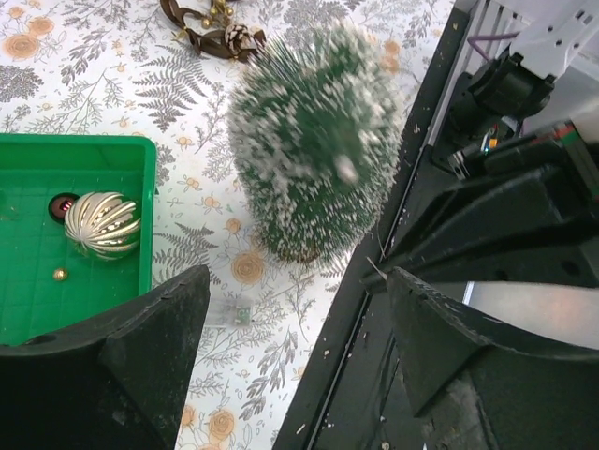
camera frame (x right, y down, z forward): where is the gold ball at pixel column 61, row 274 relative to the fingertip point, in cm?
[-26.2, 3.1, 24.8]
